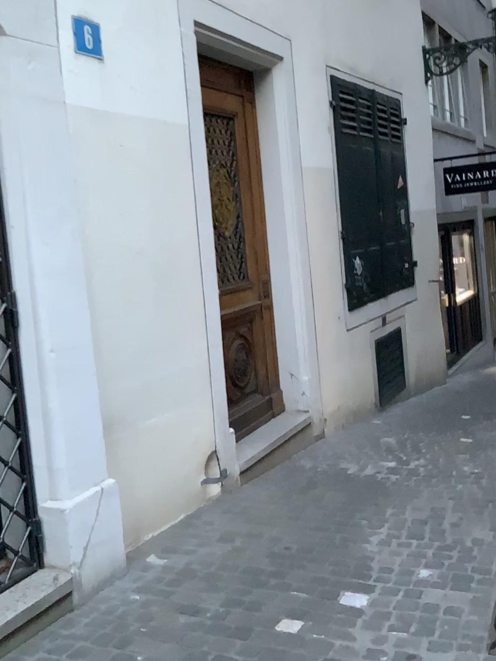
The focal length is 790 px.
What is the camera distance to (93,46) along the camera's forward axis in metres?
3.49

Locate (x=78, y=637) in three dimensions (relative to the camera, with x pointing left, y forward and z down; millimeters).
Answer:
(614, 3002, 1112)

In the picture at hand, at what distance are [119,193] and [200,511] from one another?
1.76 m

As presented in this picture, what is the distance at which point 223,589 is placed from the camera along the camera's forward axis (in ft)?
11.0

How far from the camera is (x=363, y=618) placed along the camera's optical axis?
3.03 m

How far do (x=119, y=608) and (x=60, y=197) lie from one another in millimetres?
1665

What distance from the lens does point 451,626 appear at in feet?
9.66

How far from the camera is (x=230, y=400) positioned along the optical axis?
4908 mm

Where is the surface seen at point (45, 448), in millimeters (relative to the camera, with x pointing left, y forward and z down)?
(817, 3276, 474)

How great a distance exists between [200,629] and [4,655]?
27.0 inches

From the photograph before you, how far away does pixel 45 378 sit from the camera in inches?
128

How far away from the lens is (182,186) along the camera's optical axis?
168 inches

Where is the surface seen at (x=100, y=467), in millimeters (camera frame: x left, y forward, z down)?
(639, 3524, 591)

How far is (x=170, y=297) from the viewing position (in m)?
4.16

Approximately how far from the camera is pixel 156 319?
4.01m

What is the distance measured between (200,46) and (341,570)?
300 cm

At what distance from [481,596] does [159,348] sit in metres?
1.88
